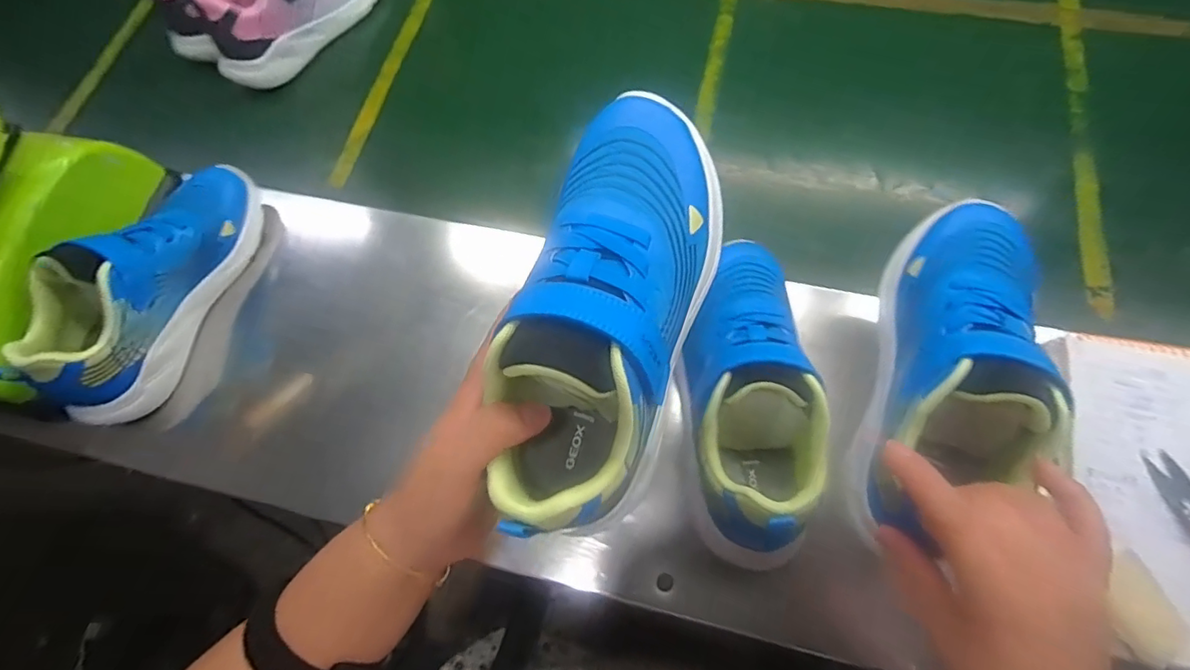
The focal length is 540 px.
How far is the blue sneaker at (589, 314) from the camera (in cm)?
26.3
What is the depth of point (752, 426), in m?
0.329
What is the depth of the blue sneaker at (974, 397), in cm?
31.3
